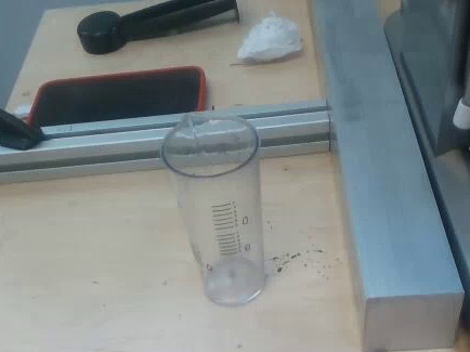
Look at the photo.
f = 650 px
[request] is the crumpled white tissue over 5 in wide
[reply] No.
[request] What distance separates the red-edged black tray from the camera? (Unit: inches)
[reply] 21.8 in.
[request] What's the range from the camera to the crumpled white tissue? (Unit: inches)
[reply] 22.8 in.
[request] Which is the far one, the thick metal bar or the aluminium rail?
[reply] The aluminium rail.
